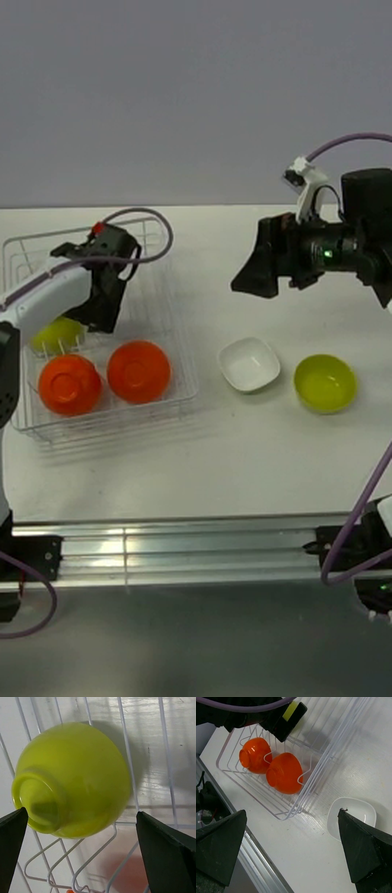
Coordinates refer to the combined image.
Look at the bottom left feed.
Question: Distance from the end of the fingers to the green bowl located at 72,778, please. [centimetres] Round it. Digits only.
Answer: 3

